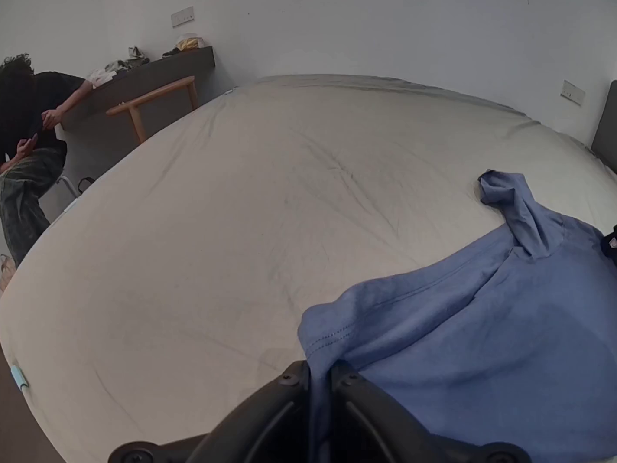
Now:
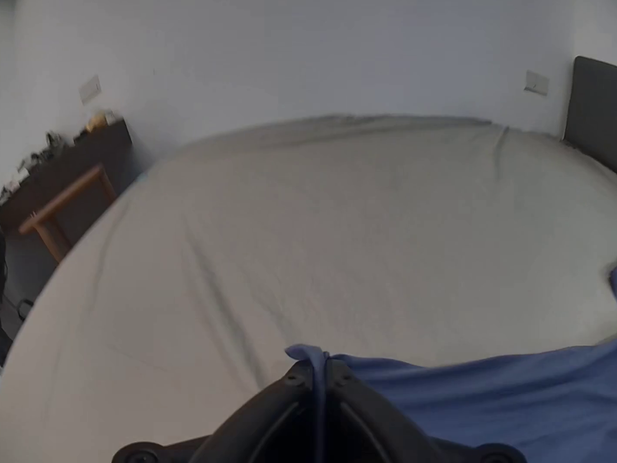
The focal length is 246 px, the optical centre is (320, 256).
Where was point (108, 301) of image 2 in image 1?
[224, 142]
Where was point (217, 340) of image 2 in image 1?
[317, 155]
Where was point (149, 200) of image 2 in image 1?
[245, 103]
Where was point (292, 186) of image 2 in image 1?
[362, 109]
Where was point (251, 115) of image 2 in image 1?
[327, 65]
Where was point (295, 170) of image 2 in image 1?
[364, 102]
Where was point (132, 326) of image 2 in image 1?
[250, 150]
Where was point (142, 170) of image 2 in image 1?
[217, 93]
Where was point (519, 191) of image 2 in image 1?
[521, 150]
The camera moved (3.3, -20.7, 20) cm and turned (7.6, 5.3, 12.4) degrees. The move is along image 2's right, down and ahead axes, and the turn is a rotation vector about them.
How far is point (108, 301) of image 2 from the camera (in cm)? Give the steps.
Same point in image 1: (224, 142)
Lens distortion: too large to triangulate
Depth ≈ 29.2 cm
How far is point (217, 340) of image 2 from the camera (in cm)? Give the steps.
Same point in image 1: (317, 155)
Lens distortion: too large to triangulate
Depth ≈ 24.0 cm
